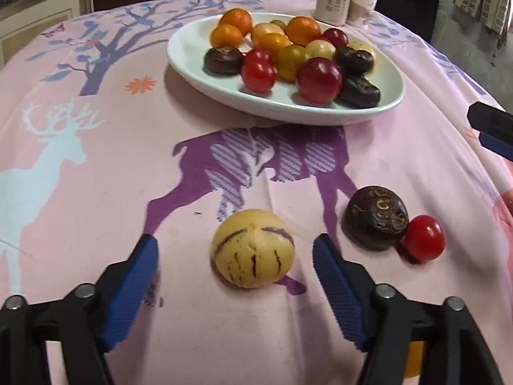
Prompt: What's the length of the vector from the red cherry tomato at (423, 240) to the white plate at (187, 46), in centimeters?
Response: It comes to 28.1 cm.

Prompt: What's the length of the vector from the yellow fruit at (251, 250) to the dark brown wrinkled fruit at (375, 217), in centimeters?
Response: It comes to 7.9 cm.

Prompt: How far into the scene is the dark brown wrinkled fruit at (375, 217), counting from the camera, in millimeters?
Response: 137 mm.

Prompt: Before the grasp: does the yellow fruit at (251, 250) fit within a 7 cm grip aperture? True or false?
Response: True.

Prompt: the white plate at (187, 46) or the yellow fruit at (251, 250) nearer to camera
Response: Should be the yellow fruit.

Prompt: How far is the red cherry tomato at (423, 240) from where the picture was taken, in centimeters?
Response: I'd estimate 12.5 cm.

